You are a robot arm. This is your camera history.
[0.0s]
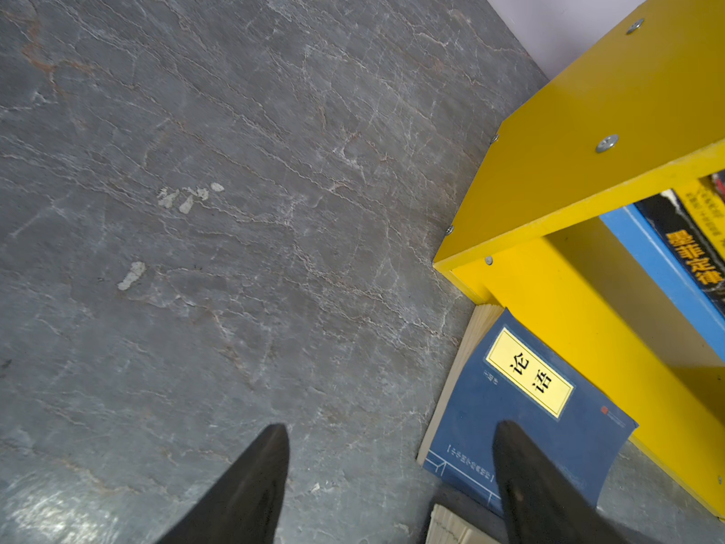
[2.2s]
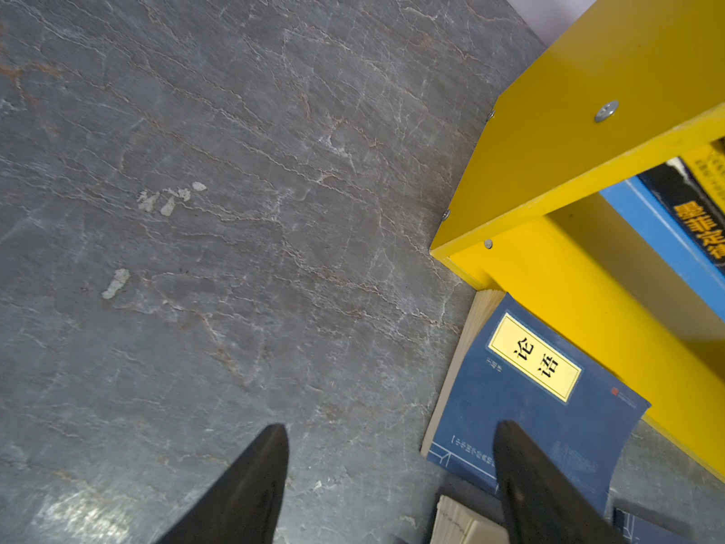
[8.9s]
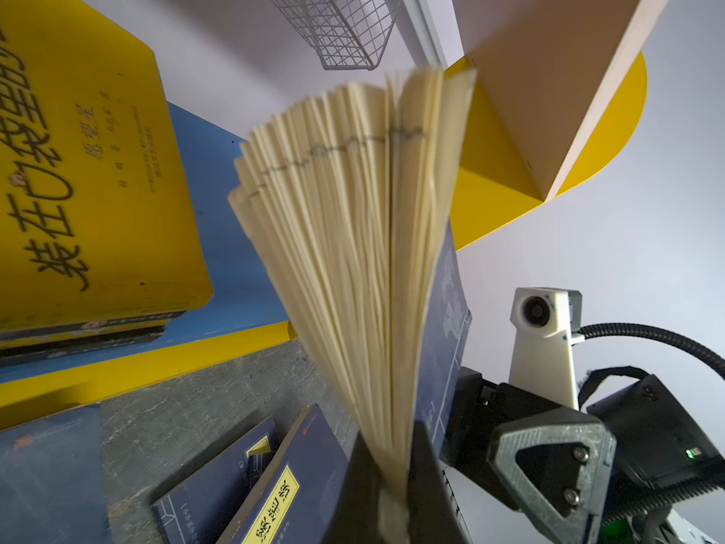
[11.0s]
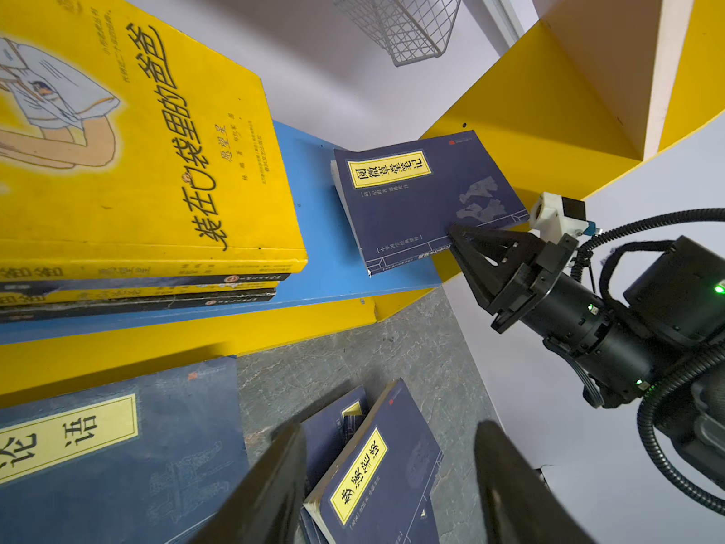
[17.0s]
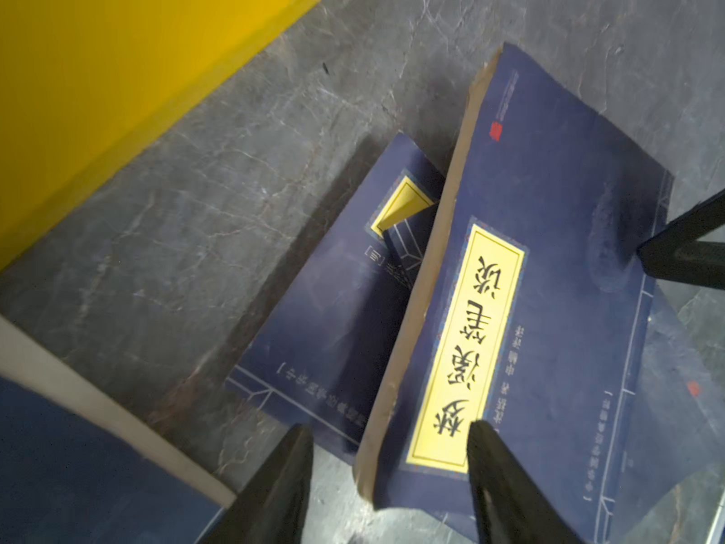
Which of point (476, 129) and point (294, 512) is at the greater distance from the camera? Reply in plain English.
It's point (476, 129).

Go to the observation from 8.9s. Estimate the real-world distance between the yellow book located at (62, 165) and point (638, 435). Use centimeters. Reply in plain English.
About 33.9 cm apart.

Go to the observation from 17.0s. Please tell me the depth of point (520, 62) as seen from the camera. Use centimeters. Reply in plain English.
I'd estimate 13.3 cm.

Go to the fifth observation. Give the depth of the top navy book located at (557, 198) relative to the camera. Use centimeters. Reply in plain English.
The top navy book located at (557, 198) sits about 13.9 cm away.

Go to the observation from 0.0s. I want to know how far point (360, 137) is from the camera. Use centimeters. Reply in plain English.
Estimated at 26.1 cm.

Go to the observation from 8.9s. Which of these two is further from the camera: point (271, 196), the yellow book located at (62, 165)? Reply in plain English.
It's the yellow book located at (62, 165).

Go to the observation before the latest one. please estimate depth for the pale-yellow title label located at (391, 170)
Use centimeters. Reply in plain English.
Estimated at 31.3 cm.

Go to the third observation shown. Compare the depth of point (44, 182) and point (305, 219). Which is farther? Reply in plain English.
Point (44, 182).

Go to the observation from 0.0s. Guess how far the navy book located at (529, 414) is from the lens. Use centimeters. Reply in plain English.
That's 25.1 cm.

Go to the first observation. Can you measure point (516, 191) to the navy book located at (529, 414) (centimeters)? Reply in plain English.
Somewhere around 17.5 cm.

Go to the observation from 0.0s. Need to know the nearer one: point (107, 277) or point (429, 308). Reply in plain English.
The nearer one is point (107, 277).

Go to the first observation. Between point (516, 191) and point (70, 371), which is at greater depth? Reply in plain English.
The more distant is point (516, 191).

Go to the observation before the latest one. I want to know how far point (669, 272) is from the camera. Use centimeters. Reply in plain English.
It's 19.2 cm away.

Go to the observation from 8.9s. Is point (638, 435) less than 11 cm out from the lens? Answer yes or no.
No.

